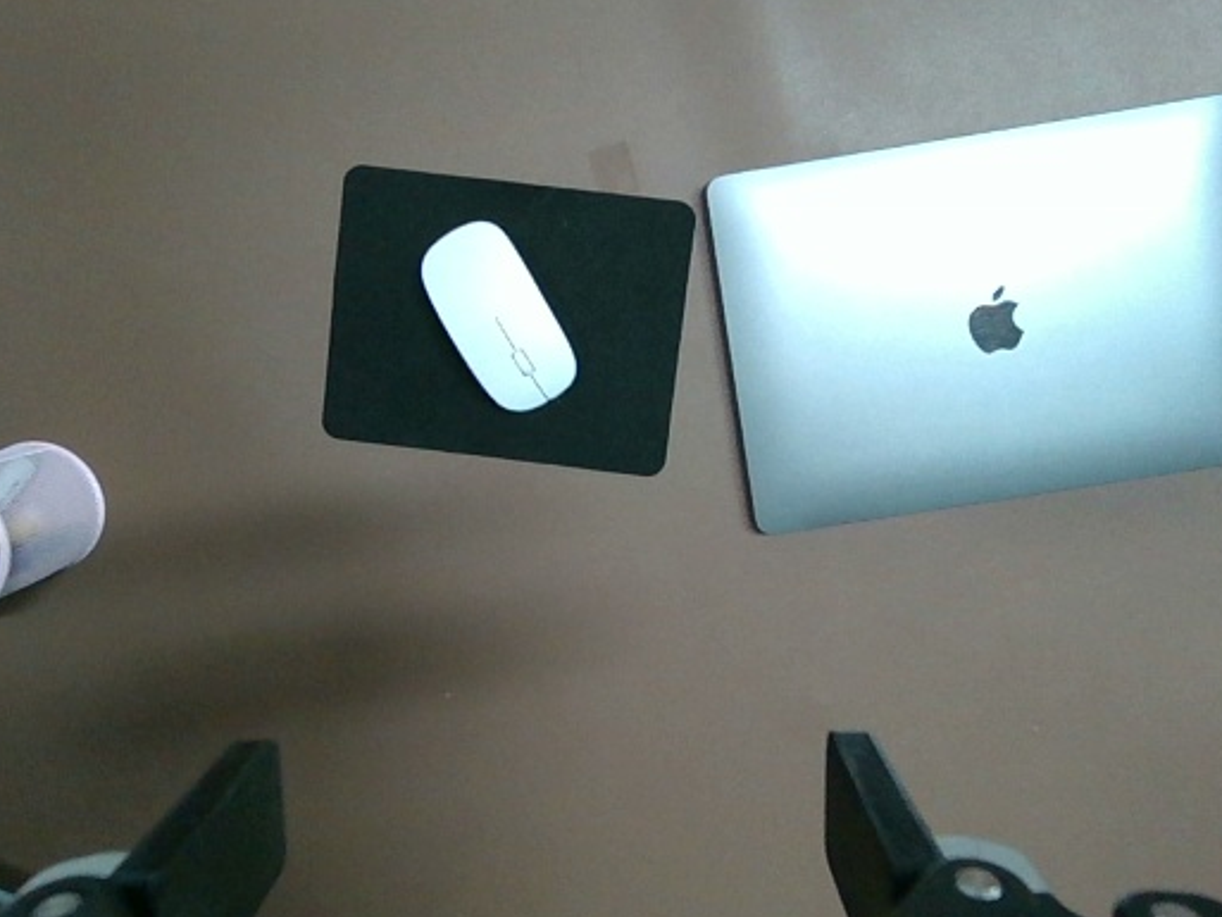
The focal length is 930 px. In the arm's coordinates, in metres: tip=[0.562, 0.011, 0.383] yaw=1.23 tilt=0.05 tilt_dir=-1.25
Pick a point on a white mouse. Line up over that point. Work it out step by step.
White mouse: pixel (484, 296)
Spot straight below the gripper: (626, 435)
Gap right in the picture ≈ -0.078 m
Gap up in the picture ≈ 0.083 m
Picture right, in the arm's axes = (cos(yaw), sin(yaw)) = (cos(1.23), sin(1.23)) = (0.334, 0.942)
Picture up, in the arm's axes = (-sin(yaw), cos(yaw)) = (-0.942, 0.334)
Move = gap right · picture right + gap up · picture up = -0.078 · (0.334, 0.942) + 0.083 · (-0.942, 0.334) = (-0.104, -0.046) m
Target = tip + move = (0.562, 0.011) + (-0.104, -0.046) = (0.458, -0.035) m
Distance to move = √((-0.104)² + (-0.046)²) = 0.114 m
Lined up before moving (within 0.02 m)? 0.114 ≥ 0.02, so no
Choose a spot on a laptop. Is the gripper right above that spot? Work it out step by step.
Laptop: pixel (994, 315)
Spot straight below the gripper: (626, 435)
Gap right in the picture ≈ 0.212 m
Gap up in the picture ≈ 0.068 m
Picture right, in the arm's axes = (cos(yaw), sin(yaw)) = (cos(1.23), sin(1.23)) = (0.334, 0.942)
Picture up, in the arm's axes = (-sin(yaw), cos(yaw)) = (-0.942, 0.334)
Move = gap right · picture right + gap up · picture up = 0.212 · (0.334, 0.942) + 0.068 · (-0.942, 0.334) = (0.007, 0.222) m
Target = tip + move = (0.562, 0.011) + (0.007, 0.222) = (0.569, 0.233) m
Distance to move = √(0.007² + 0.222²) = 0.222 m
Lined up (within 0.02 m)? 0.222 ≥ 0.02, so no
